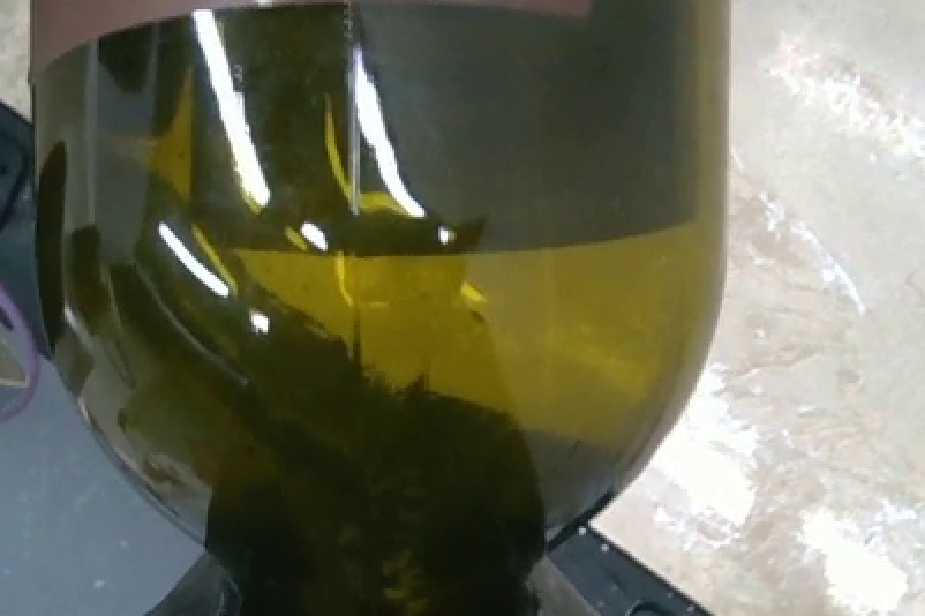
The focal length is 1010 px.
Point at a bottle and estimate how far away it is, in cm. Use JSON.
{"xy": [384, 49], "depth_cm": 8.4}
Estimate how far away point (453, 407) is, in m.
0.09
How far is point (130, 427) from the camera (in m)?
0.10
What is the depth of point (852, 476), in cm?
45.7
